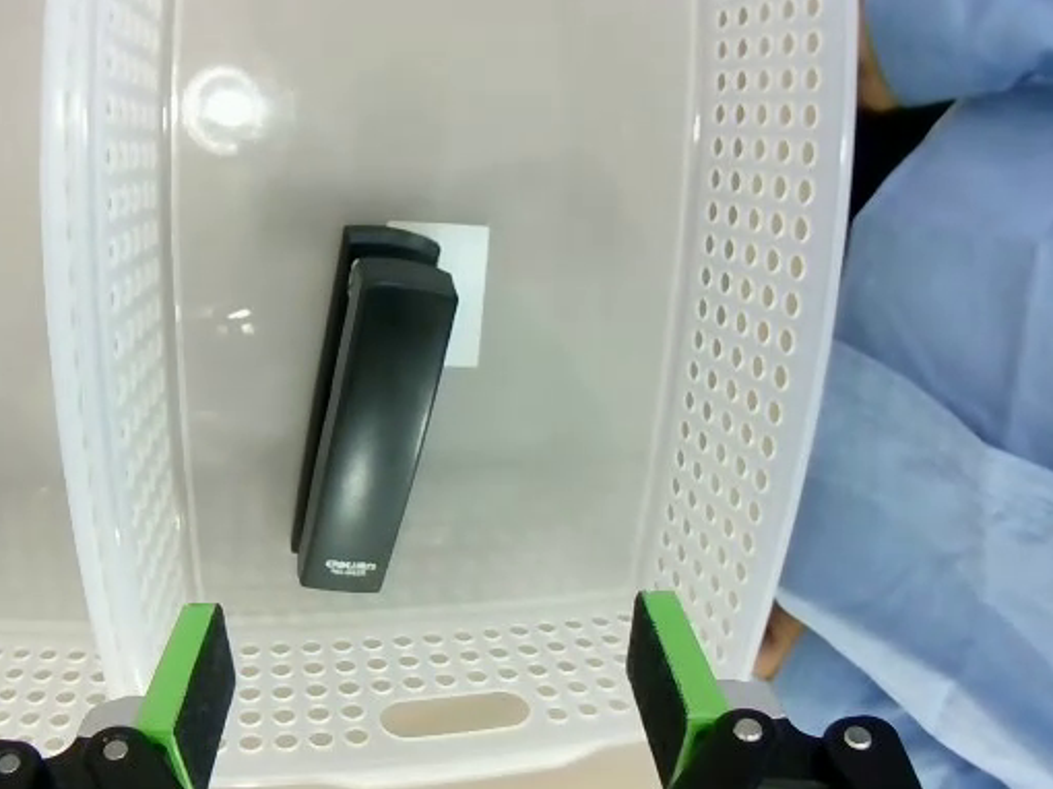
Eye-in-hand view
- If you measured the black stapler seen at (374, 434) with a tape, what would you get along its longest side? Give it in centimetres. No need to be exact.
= 12
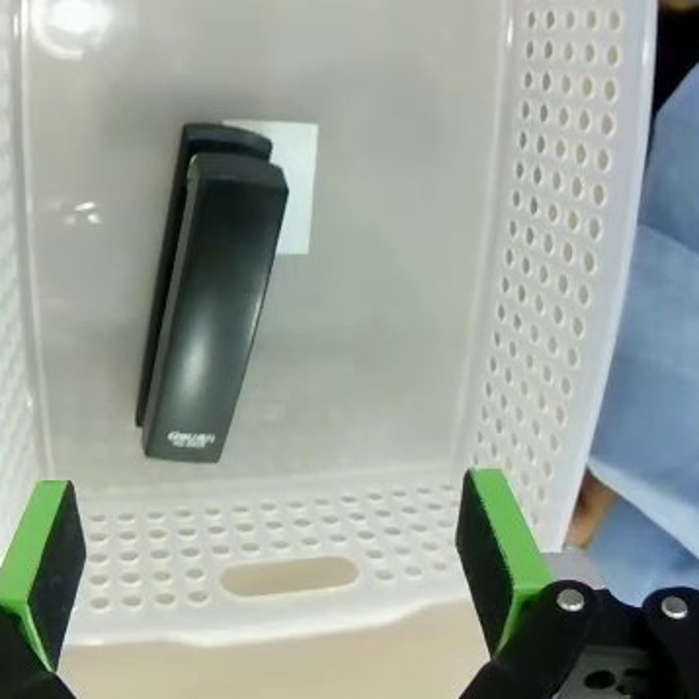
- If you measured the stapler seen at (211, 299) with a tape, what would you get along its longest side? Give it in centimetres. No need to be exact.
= 12
